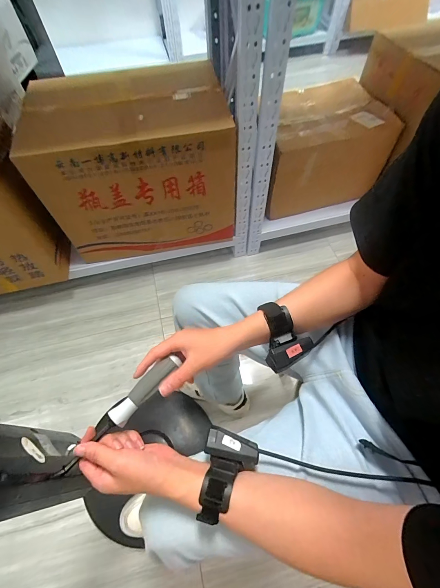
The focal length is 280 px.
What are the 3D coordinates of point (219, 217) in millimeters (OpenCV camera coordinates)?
(-1, -277, 1028)

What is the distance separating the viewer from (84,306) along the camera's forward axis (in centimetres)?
120.5

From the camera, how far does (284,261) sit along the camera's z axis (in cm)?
125.3

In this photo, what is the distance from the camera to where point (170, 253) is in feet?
3.790

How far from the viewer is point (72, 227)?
0.953 meters

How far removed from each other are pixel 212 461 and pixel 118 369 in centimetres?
79.4

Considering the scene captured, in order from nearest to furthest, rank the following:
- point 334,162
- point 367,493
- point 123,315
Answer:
point 367,493
point 334,162
point 123,315

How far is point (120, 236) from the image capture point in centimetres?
103.1

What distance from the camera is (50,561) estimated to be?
802 mm

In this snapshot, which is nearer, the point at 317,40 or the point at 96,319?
the point at 96,319

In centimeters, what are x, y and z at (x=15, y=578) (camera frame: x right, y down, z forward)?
(-57.0, 79.2, 79.3)

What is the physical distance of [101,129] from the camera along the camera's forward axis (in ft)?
3.554

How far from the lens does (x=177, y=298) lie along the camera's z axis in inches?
23.58

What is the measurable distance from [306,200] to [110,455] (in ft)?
3.483

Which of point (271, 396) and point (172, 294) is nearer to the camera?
point (271, 396)

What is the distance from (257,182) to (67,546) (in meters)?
1.226

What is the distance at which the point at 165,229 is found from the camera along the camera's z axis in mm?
1031

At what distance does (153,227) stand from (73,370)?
0.615 metres

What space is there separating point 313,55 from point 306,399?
7.966 feet

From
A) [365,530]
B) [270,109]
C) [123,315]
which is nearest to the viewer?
[365,530]

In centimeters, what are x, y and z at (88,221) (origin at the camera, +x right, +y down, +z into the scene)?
(-43.6, -24.2, 94.3)

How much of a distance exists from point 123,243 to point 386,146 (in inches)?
40.43

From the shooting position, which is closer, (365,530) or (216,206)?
(365,530)
